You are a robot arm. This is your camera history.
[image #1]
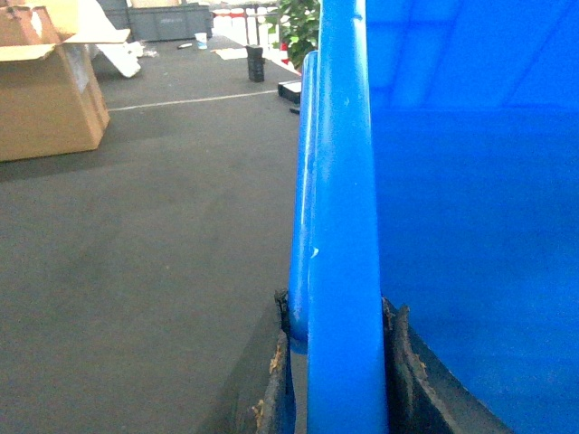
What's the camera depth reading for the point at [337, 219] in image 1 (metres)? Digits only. 0.085
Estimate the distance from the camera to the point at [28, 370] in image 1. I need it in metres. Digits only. 0.417
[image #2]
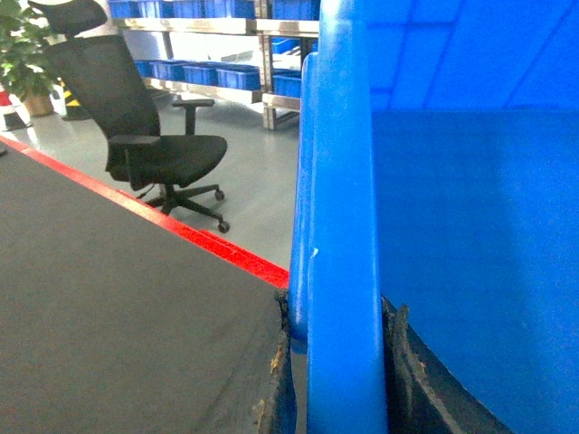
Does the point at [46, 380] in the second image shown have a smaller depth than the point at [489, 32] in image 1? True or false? False.
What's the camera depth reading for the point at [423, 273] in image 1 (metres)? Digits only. 0.245
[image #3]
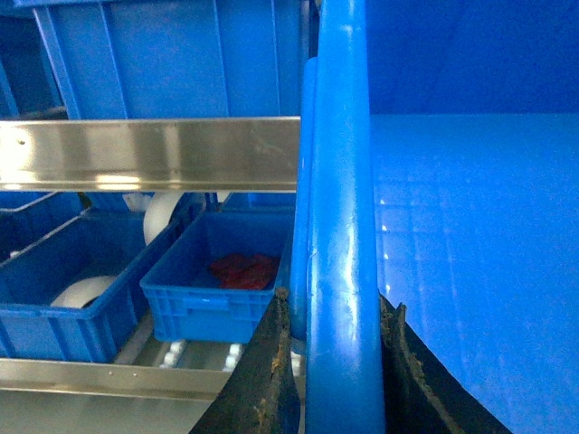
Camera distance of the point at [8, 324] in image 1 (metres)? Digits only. 0.477
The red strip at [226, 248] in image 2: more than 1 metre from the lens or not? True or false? False.
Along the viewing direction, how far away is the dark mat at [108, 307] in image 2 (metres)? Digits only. 0.498
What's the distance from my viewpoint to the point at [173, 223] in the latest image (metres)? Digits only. 1.019
